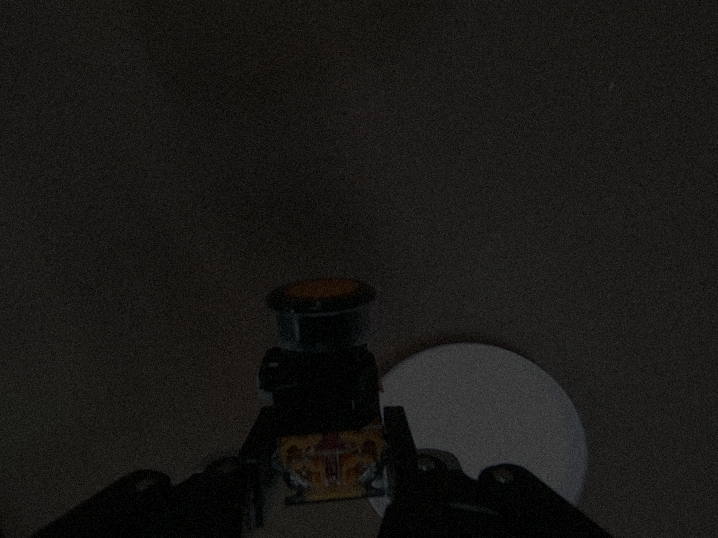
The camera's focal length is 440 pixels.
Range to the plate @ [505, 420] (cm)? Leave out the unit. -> 36.1
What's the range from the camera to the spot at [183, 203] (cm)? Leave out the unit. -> 37.9
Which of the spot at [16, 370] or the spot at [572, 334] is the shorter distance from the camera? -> spot at [572, 334]
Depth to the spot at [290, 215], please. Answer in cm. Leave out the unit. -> 37.0
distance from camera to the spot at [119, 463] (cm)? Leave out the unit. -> 40.6
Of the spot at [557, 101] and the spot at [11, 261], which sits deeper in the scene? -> spot at [11, 261]
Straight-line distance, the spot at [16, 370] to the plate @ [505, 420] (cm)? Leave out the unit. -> 45.3
